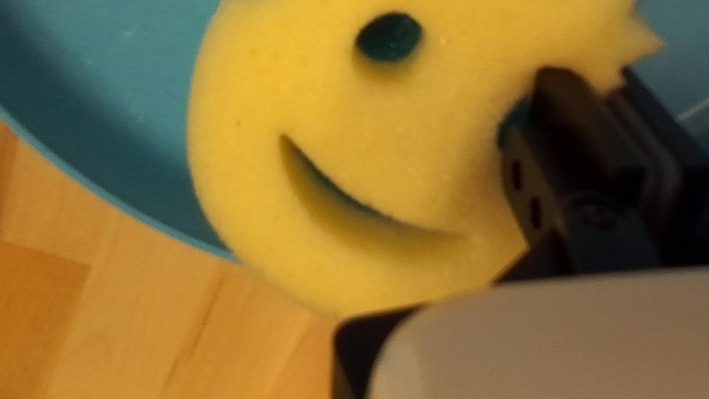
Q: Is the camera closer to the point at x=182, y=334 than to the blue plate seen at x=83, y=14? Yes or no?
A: No.
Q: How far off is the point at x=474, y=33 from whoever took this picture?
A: 5.8 in.
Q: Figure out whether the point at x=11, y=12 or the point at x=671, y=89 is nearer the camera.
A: The point at x=11, y=12.
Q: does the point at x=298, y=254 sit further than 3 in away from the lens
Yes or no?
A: Yes.
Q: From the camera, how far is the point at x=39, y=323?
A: 9.1 in.
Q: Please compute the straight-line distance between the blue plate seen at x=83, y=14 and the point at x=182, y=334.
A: 4.5 in.
